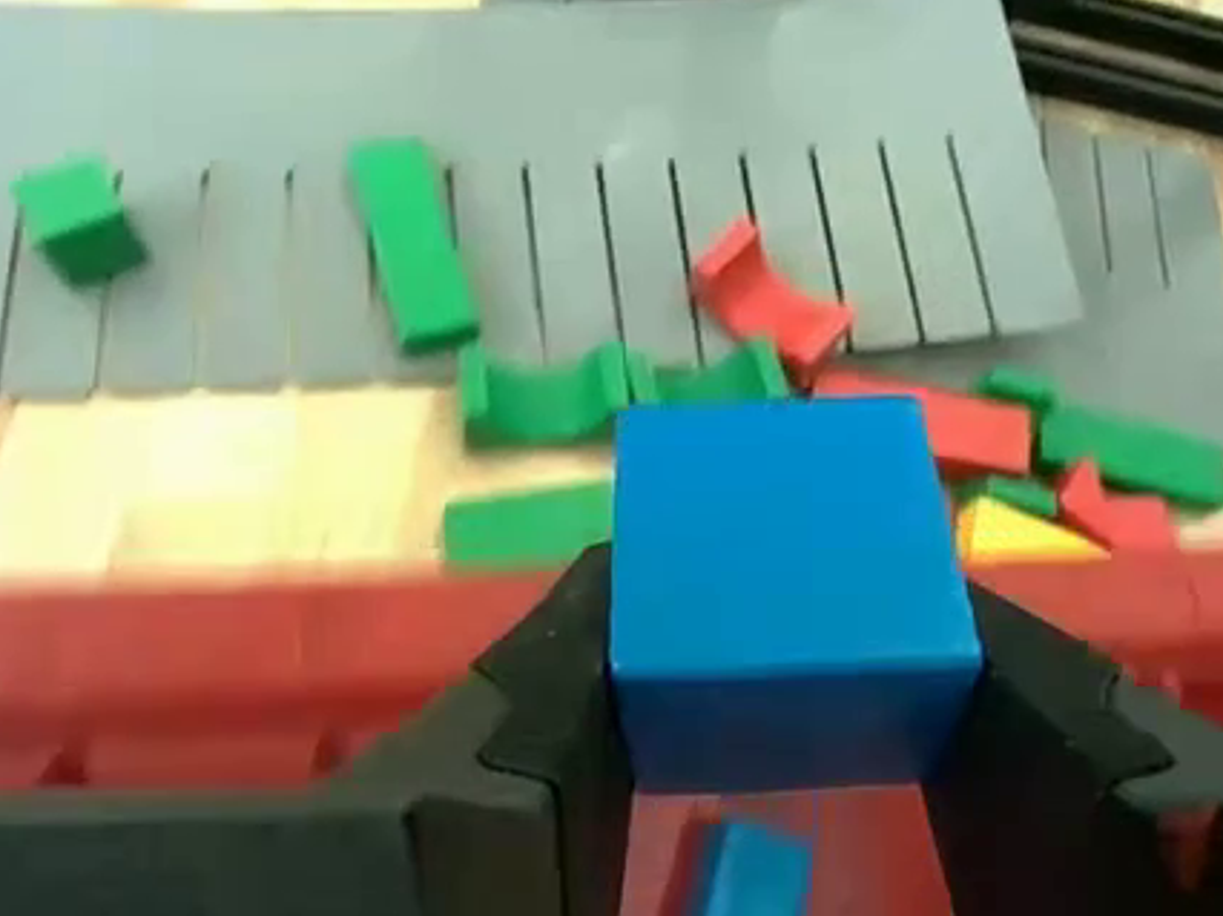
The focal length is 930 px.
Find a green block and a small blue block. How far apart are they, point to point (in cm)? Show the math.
Green block: pixel (391, 165), depth ≈ 37.7 cm
Small blue block: pixel (753, 862), depth ≈ 28.1 cm
Difference across the image ≈ 27.7 cm
Depth difference = 37.7 - 28.1 = 9.6 cm
Distance = √(difference across the image² + depth difference²) = √(27.7² + 9.6²) = 29.3 cm
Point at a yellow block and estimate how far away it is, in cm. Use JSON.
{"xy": [1014, 526], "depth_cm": 34.8}
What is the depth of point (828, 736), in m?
0.087
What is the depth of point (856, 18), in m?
0.445
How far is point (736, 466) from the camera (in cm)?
8.8
